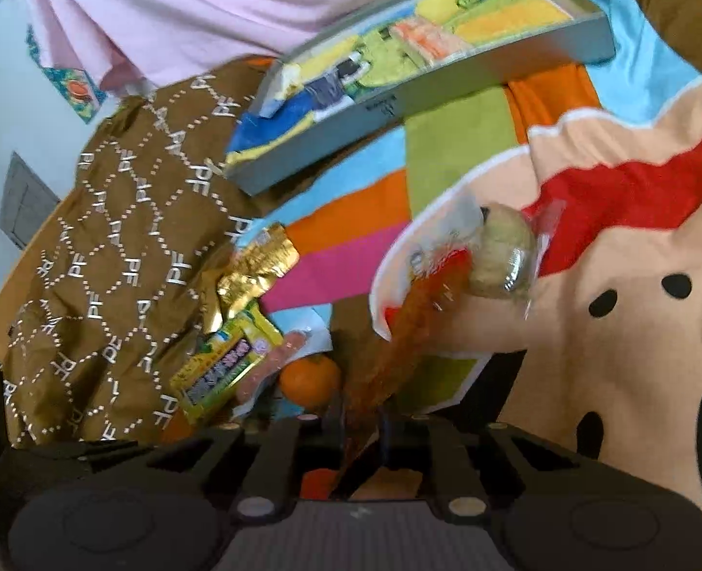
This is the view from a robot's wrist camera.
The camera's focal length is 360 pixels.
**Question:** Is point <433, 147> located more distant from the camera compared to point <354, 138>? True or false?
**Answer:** false

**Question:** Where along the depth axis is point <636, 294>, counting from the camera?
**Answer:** 10.8 cm

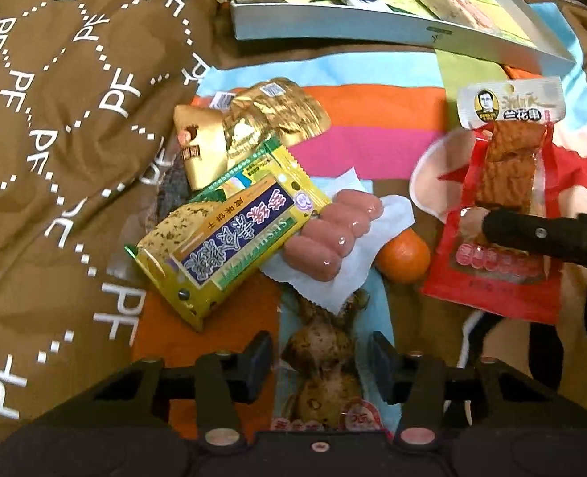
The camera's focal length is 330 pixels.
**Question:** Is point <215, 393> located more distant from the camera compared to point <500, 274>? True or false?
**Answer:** false

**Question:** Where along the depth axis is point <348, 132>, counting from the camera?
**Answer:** 22.2 cm

